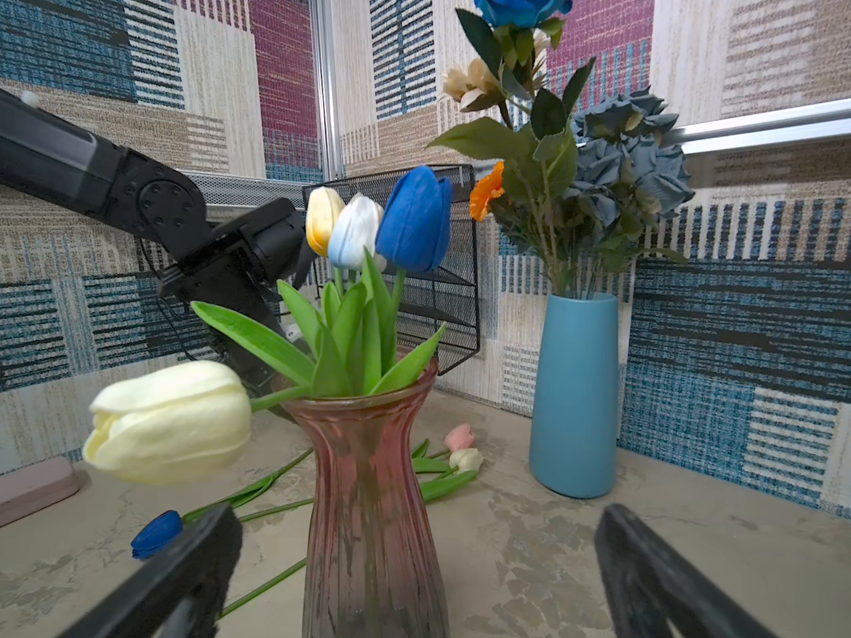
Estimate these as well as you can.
Which direction in the image should the pink tulip at pixel <462, 438> move to be in line with the gripper? Say right or left.

Left

What horizontal direction, left or right, takes the pale tulip at pixel <325, 207> to the pink tulip at pixel <462, 438> in this picture?

Right

Does pushing the gripper 9 inches ahead make its fingertips undershoot the pink tulip at pixel <462, 438>? Reply YES or NO.

YES

In the image, going from the pale tulip at pixel <325, 207> to the pink tulip at pixel <462, 438>, is the direction up or down?

Down

Is the blue tulip at pixel <414, 230> beyond a 2 inches straight-line reach from the fingertips of the gripper? Reply YES or NO.

YES

In comparison to the pale tulip at pixel <325, 207>, how is the pink tulip at pixel <462, 438> placed relative to the camera: closer or farther?

Farther

